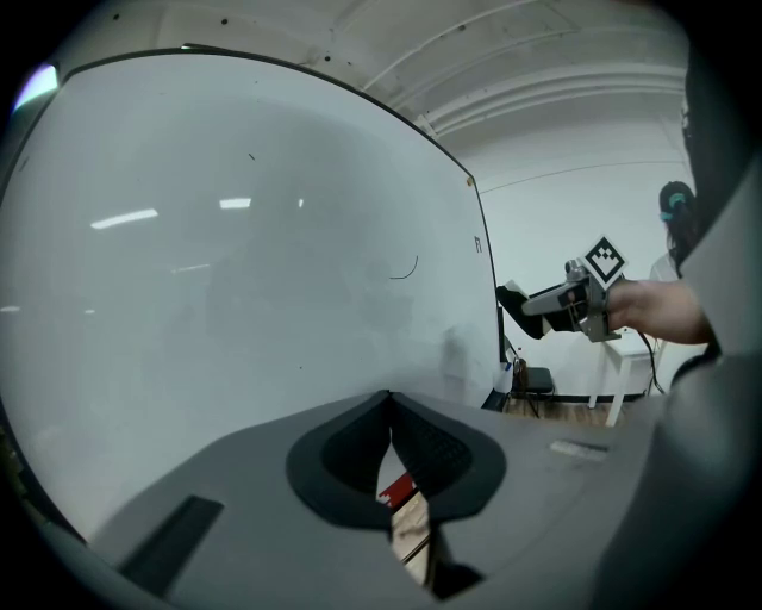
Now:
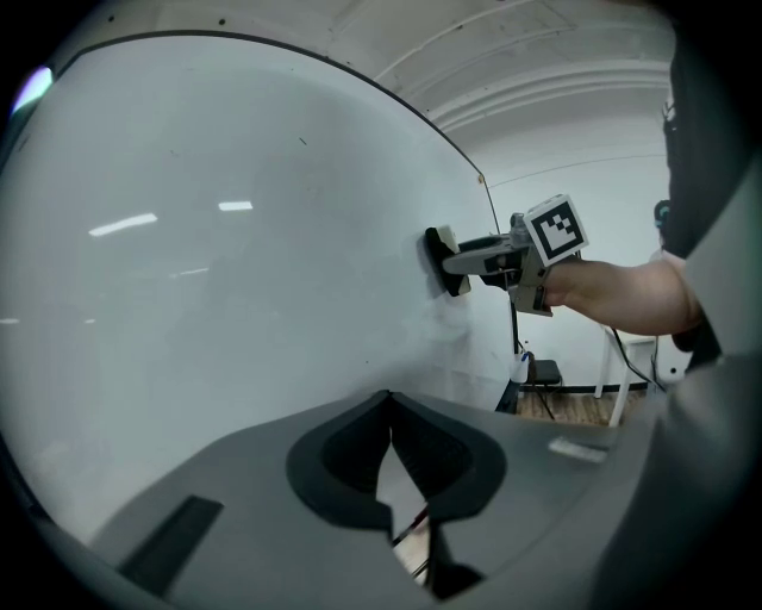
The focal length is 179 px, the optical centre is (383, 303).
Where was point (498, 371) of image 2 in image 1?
[482, 379]
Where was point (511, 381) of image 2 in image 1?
[494, 391]
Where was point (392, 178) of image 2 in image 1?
[348, 184]
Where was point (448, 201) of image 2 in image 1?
[420, 205]
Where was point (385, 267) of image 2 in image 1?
[328, 276]
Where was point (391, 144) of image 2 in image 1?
[353, 149]
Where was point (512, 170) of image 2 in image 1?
[510, 174]
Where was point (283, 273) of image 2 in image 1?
[221, 284]
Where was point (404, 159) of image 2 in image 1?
[368, 163]
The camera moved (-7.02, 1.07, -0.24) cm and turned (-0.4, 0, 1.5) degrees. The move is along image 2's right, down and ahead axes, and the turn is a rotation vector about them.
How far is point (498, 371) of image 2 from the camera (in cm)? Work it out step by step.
Match in image 1: (482, 379)
Lens distortion: too large to triangulate
Estimated depth ~ 51.4 cm
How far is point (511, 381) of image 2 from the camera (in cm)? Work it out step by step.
Match in image 1: (494, 391)
Lens distortion: too large to triangulate
Estimated depth ~ 62.5 cm
